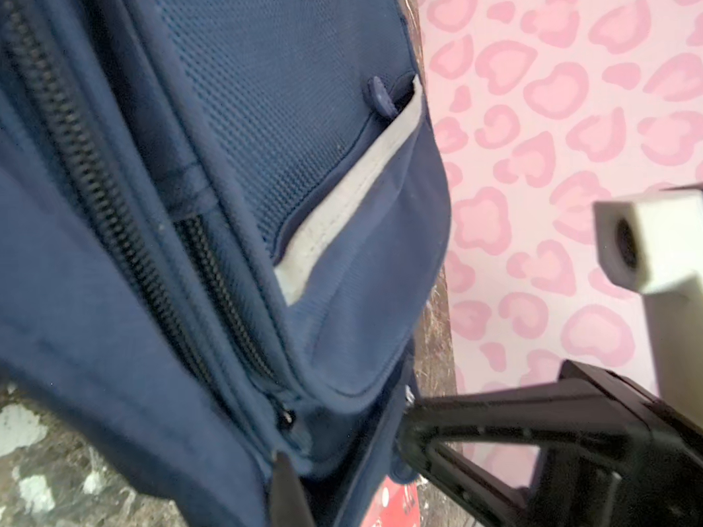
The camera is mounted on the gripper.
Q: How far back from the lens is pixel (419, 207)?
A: around 205 millimeters
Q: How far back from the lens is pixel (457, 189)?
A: around 706 millimeters
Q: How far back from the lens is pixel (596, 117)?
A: around 642 millimeters
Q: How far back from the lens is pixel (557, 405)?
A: around 194 millimeters
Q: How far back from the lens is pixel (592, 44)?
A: around 641 millimeters
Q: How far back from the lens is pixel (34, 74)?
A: around 58 millimeters
